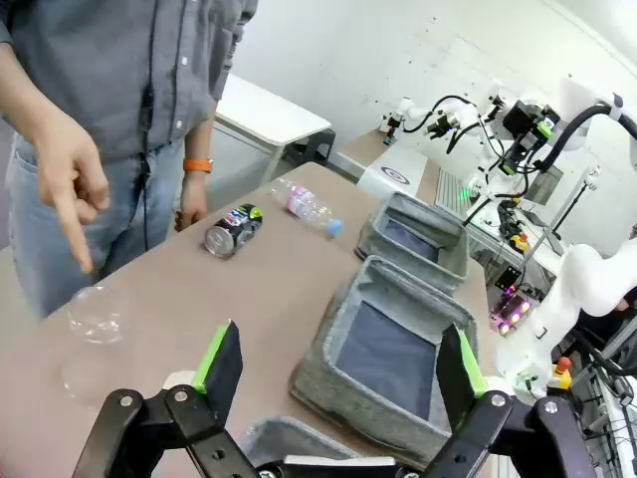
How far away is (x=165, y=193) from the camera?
631 millimetres

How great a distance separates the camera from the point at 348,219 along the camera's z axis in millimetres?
837

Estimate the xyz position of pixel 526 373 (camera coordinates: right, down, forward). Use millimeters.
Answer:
(523, 336, 794)

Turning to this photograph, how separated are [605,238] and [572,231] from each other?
0.421 m

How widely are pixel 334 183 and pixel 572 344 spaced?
2.477 meters

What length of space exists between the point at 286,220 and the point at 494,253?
1.540 meters

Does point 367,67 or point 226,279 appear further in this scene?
point 367,67

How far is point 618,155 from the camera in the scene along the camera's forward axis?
2540 millimetres

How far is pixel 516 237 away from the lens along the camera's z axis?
6.115ft

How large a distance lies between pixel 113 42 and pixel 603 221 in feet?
12.810

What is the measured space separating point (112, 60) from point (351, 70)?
11.317ft

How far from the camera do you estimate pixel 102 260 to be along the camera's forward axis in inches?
22.77

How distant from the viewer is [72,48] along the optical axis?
306mm

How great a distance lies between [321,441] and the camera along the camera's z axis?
27.9 cm

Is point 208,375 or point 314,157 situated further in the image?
point 314,157

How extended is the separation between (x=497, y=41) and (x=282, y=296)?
342.5cm

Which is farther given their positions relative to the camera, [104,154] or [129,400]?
[104,154]

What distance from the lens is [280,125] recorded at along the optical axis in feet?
4.031

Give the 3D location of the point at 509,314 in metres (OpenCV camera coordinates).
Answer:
(1.320, 0.501, 2.318)

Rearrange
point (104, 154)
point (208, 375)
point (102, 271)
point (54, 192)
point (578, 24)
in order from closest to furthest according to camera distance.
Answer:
1. point (208, 375)
2. point (54, 192)
3. point (104, 154)
4. point (102, 271)
5. point (578, 24)

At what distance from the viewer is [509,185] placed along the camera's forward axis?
173.5cm

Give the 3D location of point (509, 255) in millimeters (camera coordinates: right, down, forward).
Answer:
(1001, 63, 1782)

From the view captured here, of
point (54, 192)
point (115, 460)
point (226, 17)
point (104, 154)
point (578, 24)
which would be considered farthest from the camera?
point (578, 24)
